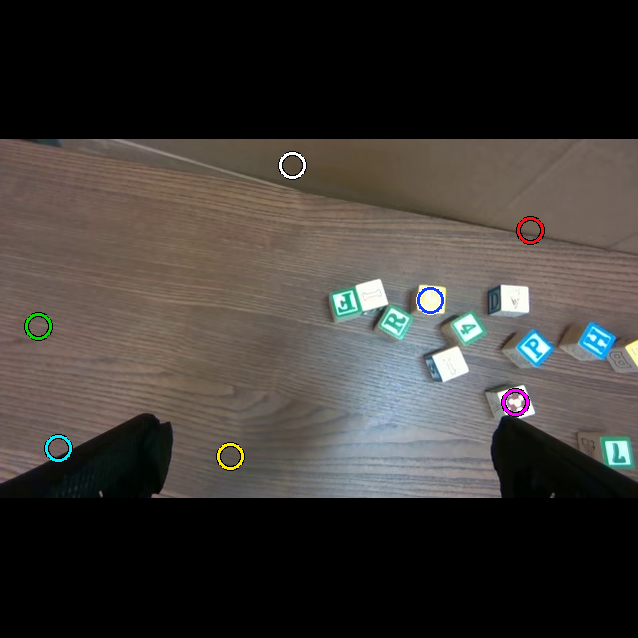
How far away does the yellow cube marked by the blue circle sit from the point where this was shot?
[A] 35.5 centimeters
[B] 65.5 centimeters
[A]

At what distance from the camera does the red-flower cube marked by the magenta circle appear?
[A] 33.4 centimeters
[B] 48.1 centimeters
[A]

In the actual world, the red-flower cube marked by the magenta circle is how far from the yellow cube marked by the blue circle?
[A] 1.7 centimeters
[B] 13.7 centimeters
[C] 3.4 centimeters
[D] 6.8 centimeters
[B]

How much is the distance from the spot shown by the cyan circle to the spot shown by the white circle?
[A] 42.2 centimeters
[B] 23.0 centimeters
[A]

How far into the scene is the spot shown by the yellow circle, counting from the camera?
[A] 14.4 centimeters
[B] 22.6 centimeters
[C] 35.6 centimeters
[C]

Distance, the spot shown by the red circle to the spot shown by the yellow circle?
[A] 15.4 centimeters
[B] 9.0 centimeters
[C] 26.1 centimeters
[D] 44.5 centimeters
[D]

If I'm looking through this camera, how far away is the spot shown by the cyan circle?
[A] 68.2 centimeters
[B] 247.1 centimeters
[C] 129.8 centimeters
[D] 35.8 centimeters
[D]

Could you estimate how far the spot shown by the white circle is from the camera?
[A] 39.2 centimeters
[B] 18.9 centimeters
[A]

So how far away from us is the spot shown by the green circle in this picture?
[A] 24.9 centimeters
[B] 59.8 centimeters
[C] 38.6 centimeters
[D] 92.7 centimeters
[C]

